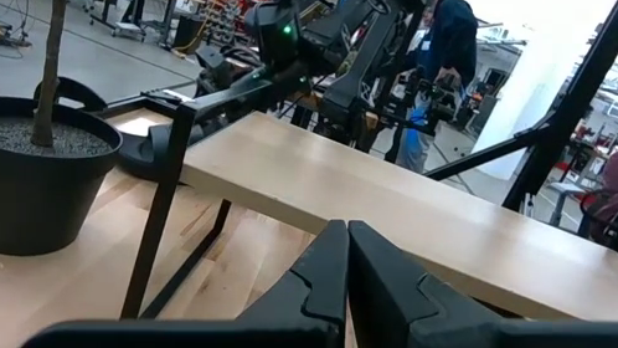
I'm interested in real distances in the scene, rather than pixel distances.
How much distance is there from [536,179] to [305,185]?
635 mm

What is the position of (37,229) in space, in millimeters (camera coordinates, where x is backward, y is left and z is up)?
(-329, 220, -45)

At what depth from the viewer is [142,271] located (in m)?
0.26

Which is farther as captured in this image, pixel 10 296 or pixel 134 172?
pixel 134 172

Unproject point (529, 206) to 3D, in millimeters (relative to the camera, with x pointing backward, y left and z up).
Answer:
(-748, -417, -62)

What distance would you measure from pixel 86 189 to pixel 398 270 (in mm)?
332

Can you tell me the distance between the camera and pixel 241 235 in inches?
19.05

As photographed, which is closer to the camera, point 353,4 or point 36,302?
point 36,302

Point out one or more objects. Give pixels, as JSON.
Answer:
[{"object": "person", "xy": [451, 30]}]

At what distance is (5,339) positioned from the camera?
272 mm

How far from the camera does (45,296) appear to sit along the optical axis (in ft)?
1.02

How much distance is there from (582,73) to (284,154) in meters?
0.62

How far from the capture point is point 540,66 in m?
3.30

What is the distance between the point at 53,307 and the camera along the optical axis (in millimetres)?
304

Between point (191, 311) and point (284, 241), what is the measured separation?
17.8cm

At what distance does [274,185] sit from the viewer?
25.8 centimetres

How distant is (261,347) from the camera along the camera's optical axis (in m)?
0.04

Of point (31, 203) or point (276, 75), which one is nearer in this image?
point (31, 203)
